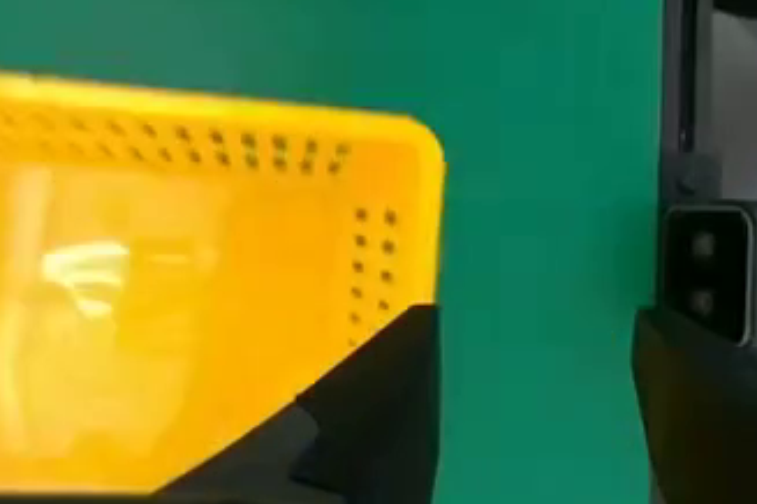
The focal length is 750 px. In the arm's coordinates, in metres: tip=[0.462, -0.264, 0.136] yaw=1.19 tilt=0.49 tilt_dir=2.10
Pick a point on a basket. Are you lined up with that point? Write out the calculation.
Basket: at (59, 269)
Spot straight below the gripper: (378, 289)
Gap right in the image ~ -0.087 m
Gap up in the image ~ 0.006 m
Image right, in the arm's axes = (cos(yaw), sin(yaw)) = (cos(1.19), sin(1.19)) = (0.372, 0.928)
Image up, in the arm's axes = (-sin(yaw), cos(yaw)) = (-0.928, 0.372)
Move = gap right * image right + gap up * image up = -0.087 * (0.372, 0.928) + 0.006 * (-0.928, 0.372) = (-0.038, -0.079) m
Goal = tip + move = (0.462, -0.264) + (-0.038, -0.079) = (0.424, -0.343) m
Length of the move = sqrt((-0.038)**2 + (-0.079)**2) = 0.088 m
Lined up (within 0.02 m)? 0.088 >= 0.02, so no
